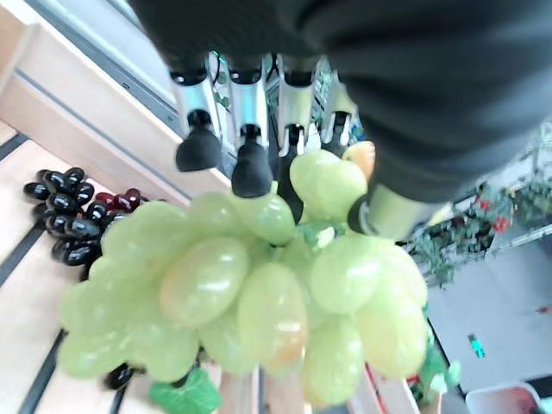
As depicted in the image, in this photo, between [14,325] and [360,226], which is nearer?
[360,226]

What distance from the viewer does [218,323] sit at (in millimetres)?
108

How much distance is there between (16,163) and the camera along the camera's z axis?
264 millimetres

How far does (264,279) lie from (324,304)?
0.023 meters

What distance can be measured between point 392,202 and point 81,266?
0.991ft

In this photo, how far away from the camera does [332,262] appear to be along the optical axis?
0.093m

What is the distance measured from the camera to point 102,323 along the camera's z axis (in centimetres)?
11.2

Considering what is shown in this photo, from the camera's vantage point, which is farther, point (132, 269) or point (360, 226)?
point (132, 269)

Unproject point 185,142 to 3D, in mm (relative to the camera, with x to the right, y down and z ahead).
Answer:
(-38, -32, 108)

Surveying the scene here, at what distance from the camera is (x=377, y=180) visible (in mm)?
73

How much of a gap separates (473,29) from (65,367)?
169 mm

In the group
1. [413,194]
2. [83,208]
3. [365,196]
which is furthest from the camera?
[83,208]

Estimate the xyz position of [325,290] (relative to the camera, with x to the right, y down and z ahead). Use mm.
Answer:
(15, 23, 92)

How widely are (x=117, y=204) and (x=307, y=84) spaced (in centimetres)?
26.6

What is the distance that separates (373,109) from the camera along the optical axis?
0.182ft

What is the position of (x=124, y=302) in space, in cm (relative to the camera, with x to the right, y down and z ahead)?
(-6.4, 3.3, 11.1)

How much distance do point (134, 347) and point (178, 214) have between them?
0.187 feet

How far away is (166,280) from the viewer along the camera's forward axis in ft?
0.319

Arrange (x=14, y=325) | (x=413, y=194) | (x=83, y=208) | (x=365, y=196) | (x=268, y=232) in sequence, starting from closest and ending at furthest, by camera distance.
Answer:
(x=413, y=194), (x=365, y=196), (x=268, y=232), (x=14, y=325), (x=83, y=208)

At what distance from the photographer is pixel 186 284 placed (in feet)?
0.301

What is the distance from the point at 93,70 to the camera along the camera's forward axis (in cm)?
24.8
